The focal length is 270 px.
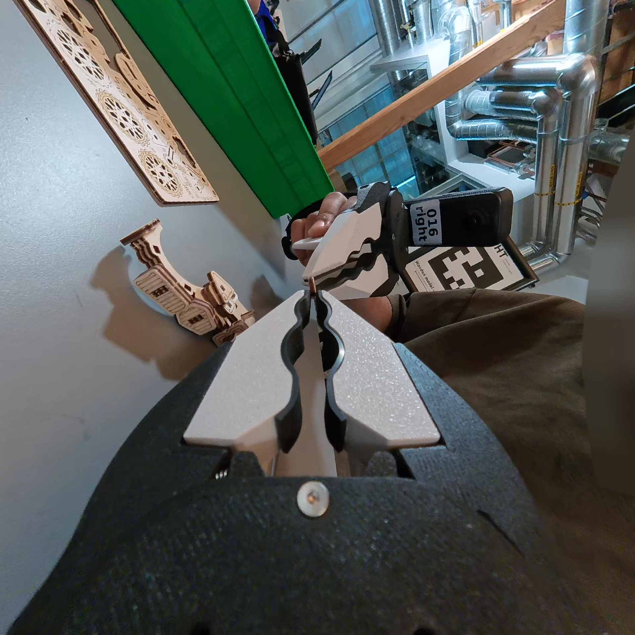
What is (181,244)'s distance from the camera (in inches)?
7.00

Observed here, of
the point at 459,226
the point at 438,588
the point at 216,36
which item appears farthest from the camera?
the point at 216,36

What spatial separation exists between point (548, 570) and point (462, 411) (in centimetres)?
3.1

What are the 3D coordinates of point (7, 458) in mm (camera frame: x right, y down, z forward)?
(-82, 37, 71)

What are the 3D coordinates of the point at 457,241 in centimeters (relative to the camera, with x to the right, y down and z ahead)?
(12.3, -6.6, 23.4)

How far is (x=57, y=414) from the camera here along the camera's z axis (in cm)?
8.4

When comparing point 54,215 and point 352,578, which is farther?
point 54,215

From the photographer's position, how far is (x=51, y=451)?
0.079 metres

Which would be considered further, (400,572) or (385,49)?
(385,49)

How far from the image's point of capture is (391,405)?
0.239ft

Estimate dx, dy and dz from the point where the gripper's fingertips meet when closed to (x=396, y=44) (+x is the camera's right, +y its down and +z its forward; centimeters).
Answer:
(139.2, -480.4, 454.9)

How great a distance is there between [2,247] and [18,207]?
0.020 metres

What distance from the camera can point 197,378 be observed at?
81mm

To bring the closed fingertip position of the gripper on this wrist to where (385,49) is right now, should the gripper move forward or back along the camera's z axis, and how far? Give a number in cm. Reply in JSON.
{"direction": "forward", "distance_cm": 470.5}

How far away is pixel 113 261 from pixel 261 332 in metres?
0.086

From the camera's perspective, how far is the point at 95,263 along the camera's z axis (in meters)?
0.117

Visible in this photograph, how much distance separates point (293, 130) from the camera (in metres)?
0.322

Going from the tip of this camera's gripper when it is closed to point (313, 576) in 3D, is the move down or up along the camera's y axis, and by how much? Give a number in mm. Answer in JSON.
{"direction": "down", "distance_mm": 55}

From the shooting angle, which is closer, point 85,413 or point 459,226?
point 85,413

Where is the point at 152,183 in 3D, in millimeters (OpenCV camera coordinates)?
(-107, -87, 173)

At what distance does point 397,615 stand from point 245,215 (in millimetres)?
331

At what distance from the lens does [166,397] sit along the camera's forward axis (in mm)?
74

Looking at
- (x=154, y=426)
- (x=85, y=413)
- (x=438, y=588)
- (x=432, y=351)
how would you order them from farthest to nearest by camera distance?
(x=432, y=351) → (x=85, y=413) → (x=154, y=426) → (x=438, y=588)

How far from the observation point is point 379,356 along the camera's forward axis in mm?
90

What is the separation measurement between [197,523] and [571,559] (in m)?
0.299

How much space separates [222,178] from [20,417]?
0.930 feet

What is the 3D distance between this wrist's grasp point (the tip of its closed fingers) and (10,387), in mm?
122
